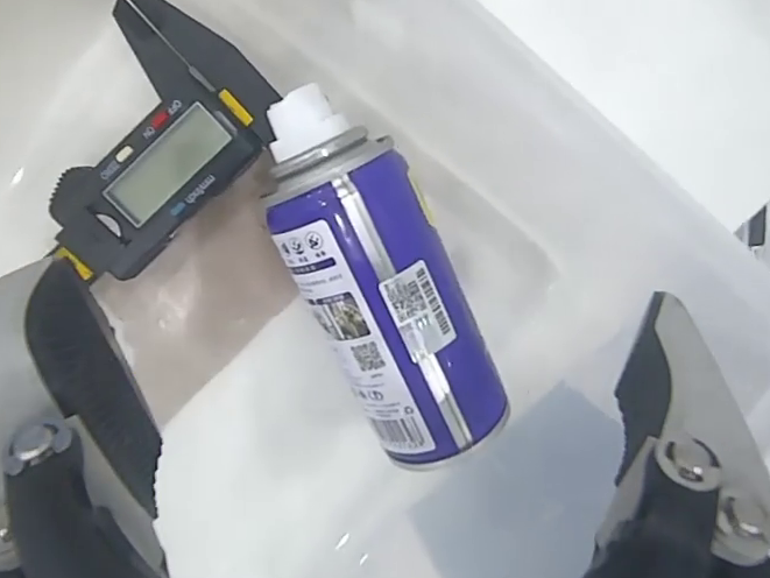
Question: Compute the depth of the blue spray can in camera coordinates.
Answer: 5.9 inches

Question: In the real world, how long is the blue spray can?
Answer: 4.4 inches

Question: Let's figure out how wide the blue spray can is.
Answer: 1.6 inches

Question: The digital caliper is how far from the camera?
Answer: 6.5 inches

